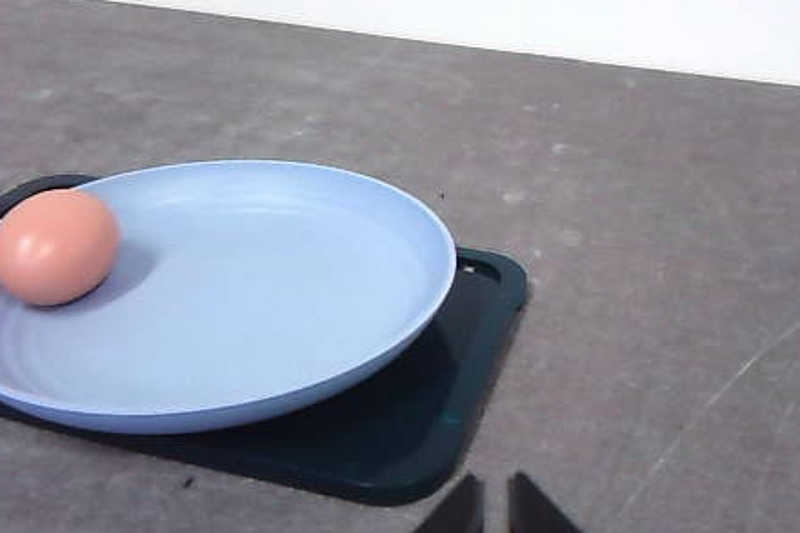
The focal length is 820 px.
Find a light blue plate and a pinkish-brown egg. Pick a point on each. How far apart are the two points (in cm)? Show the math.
Light blue plate: at (264, 284), depth ≈ 36.5 cm
Pinkish-brown egg: at (53, 246), depth ≈ 32.4 cm
Offset across the image ≈ 7.2 cm
Depth offset = 36.5 − 32.4 = 4.1 cm
Distance = √(offset across the image² + depth offset²) = √(7.2² + 4.1²) = 8.3 cm
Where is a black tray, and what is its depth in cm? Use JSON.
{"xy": [386, 439], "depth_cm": 29.3}
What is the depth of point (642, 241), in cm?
44.1
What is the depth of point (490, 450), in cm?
30.0
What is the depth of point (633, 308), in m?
0.39
